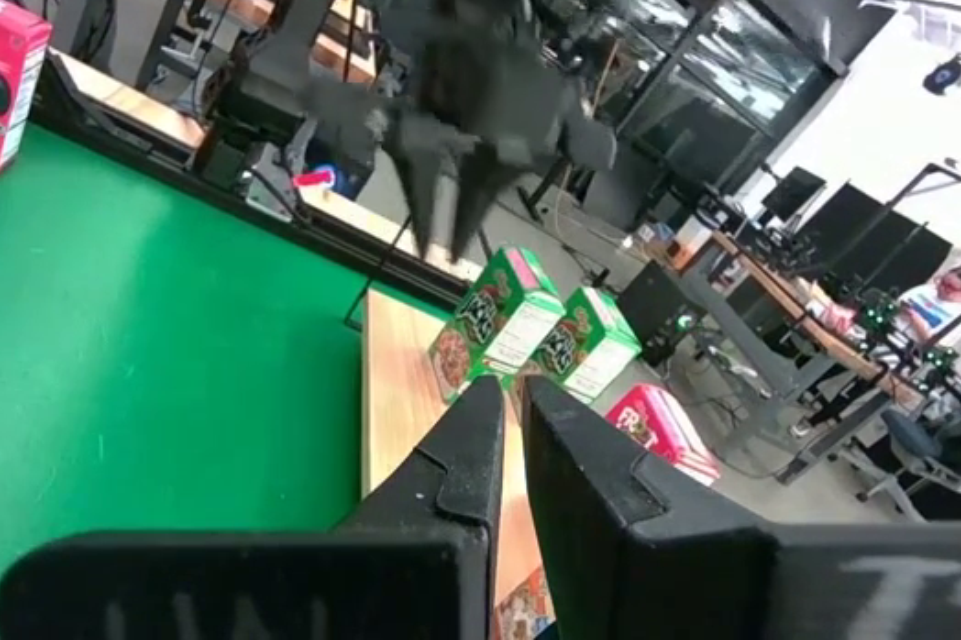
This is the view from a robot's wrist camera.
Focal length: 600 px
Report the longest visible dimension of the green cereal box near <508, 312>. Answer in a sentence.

It's 135 mm long.

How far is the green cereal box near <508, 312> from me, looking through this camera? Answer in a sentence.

The depth is 464 mm.

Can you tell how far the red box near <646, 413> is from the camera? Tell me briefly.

Roughly 417 mm.

